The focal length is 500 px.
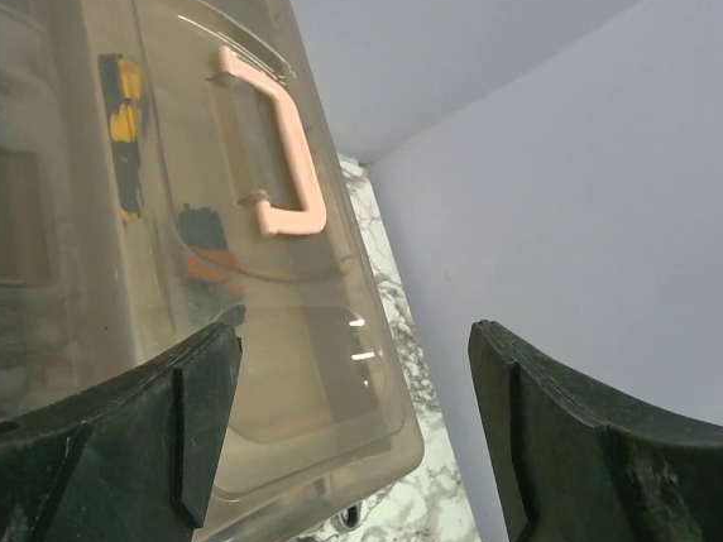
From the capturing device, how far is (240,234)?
0.814ft

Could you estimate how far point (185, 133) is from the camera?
245mm

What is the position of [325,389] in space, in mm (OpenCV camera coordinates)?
(-18, 60, 253)

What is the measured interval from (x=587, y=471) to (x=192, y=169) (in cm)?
21.9

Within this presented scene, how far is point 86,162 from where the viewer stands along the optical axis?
0.662 feet

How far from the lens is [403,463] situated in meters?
0.29

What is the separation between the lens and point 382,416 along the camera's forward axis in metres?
0.29

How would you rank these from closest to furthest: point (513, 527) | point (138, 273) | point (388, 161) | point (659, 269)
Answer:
1. point (513, 527)
2. point (138, 273)
3. point (659, 269)
4. point (388, 161)

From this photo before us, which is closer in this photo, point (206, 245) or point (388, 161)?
point (206, 245)

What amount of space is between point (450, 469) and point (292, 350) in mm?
576

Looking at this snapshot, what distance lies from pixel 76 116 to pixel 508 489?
213 millimetres

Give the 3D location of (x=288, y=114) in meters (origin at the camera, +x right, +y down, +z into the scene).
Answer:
(-0.047, -0.102, 0.323)

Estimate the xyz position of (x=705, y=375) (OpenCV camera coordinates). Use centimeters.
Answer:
(43.3, 13.2, 60.8)

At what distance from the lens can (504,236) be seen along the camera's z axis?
2.528ft

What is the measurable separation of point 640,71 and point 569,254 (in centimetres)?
27.1

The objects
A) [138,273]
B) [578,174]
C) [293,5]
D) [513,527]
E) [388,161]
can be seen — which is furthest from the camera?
[388,161]

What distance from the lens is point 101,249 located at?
19.1cm

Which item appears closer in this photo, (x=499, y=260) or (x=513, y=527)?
(x=513, y=527)

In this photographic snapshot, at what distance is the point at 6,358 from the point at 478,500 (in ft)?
2.27

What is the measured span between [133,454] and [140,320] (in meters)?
0.11

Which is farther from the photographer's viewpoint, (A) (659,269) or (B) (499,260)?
(B) (499,260)

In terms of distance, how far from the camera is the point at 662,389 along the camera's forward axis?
2.077 feet

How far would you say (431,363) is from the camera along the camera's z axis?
821 mm
